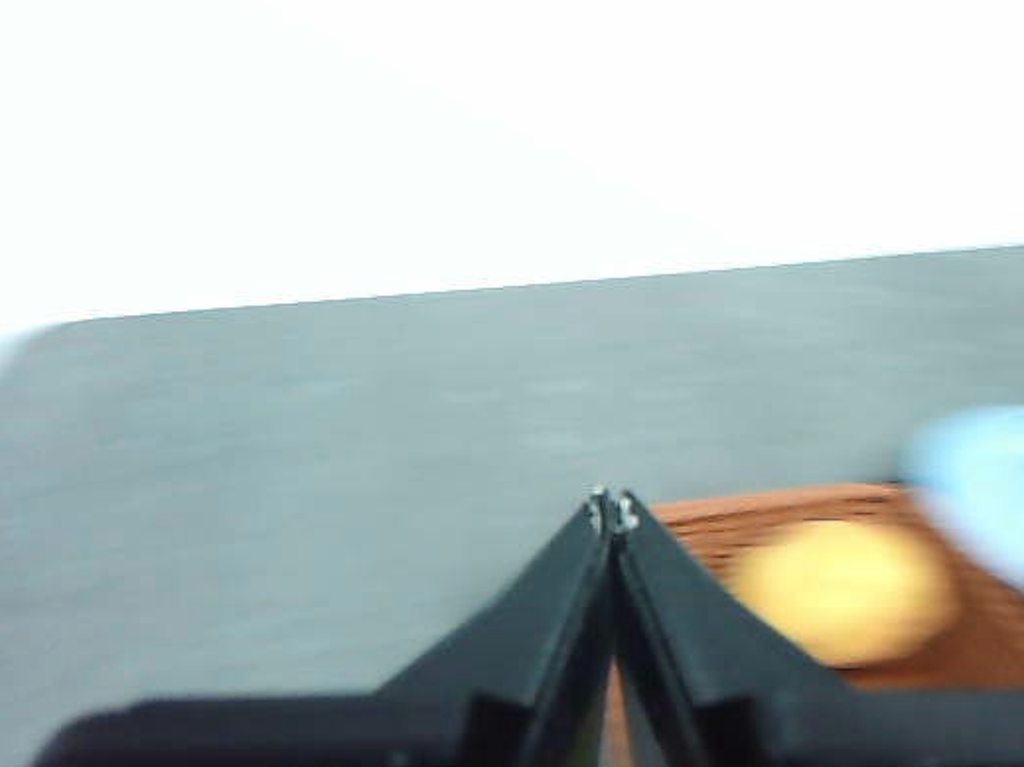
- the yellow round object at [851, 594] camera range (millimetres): 398
